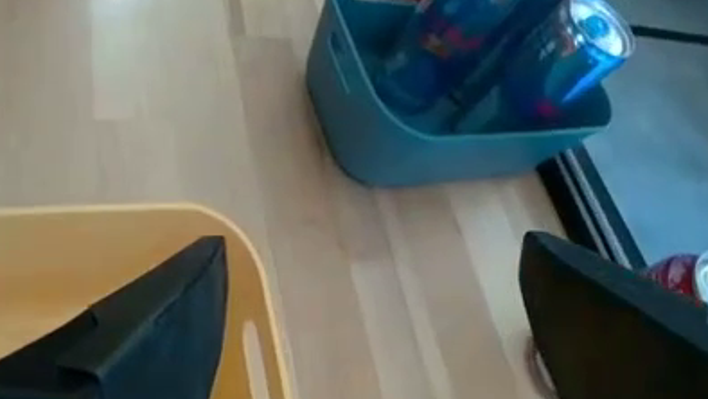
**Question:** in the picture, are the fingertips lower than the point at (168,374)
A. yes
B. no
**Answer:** B

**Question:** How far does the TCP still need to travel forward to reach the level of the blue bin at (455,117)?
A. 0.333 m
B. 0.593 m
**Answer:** A

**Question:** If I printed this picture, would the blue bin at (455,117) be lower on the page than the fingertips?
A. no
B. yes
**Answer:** A

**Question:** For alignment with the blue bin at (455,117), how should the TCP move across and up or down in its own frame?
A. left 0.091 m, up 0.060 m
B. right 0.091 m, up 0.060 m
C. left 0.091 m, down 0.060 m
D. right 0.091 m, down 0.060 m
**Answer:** D

